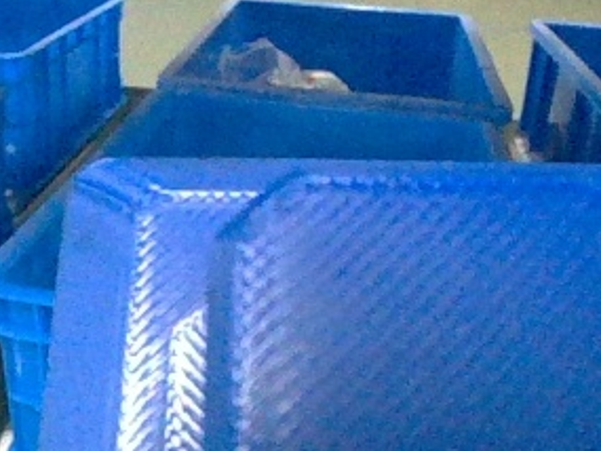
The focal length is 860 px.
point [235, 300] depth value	78 mm
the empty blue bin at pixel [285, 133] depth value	837 mm
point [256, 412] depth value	73 mm
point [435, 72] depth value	1262 mm
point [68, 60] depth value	1046 mm
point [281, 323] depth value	77 mm
